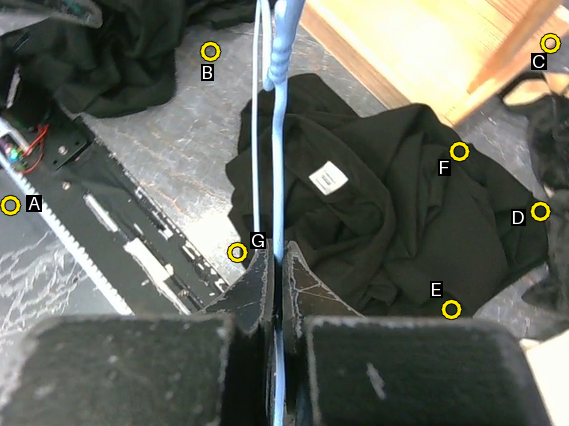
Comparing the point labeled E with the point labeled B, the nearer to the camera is the point labeled E.
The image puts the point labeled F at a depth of 38 centimetres.
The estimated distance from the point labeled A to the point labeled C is 75 centimetres.
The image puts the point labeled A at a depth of 49 centimetres.
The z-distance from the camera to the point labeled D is 42 centimetres.
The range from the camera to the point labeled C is 43 centimetres.
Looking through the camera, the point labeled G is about 45 centimetres away.
